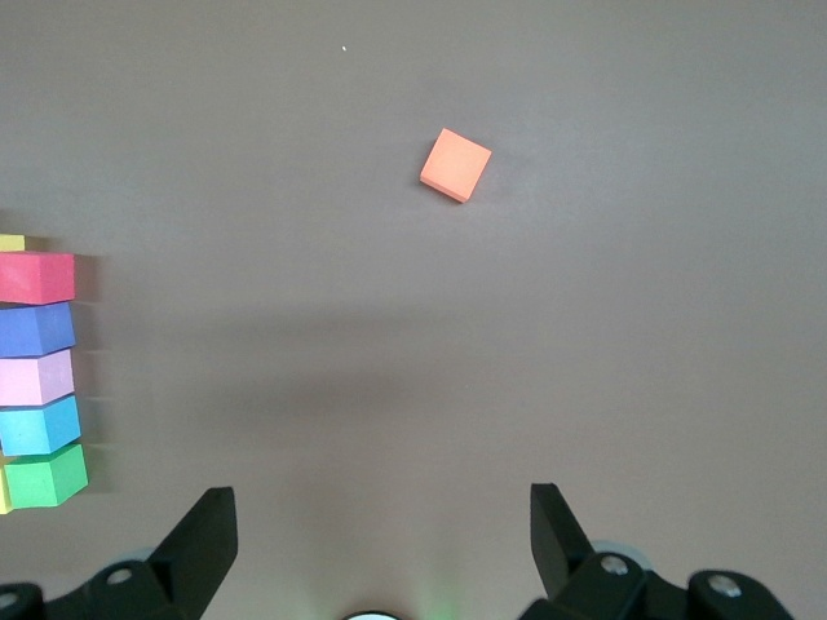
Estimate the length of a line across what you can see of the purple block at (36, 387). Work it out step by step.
Actual span ≈ 5.9 cm
Edge pixels: (32, 359), (39, 405)
Span in pixels = √((39 − 32)² + (405 − 359)²) = 47 px
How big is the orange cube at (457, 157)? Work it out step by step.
Actual span ≈ 6.3 cm
Edge pixels: (441, 191), (467, 140)
Span in pixels = √((467 − 441)² + (191 − 140)²) = 57 px
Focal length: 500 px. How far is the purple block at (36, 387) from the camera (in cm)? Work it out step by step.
Depth = focal length × actual span / span in pixels = 500 × 5.9 / 47 = 62.8 cm
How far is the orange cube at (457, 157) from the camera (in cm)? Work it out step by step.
Depth = focal length × actual span / span in pixels = 500 × 6.3 / 57 = 55.3 cm
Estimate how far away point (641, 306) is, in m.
0.646
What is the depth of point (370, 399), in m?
0.674
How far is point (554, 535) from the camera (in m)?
0.124
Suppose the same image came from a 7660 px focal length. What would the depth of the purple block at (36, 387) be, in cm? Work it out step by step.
Depth = focal length × actual span / span in pixels = 7660 × 5.9 / 47 = 961.6 cm
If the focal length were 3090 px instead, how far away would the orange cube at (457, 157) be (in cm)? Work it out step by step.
Depth = focal length × actual span / span in pixels = 3090 × 6.3 / 57 = 341.5 cm
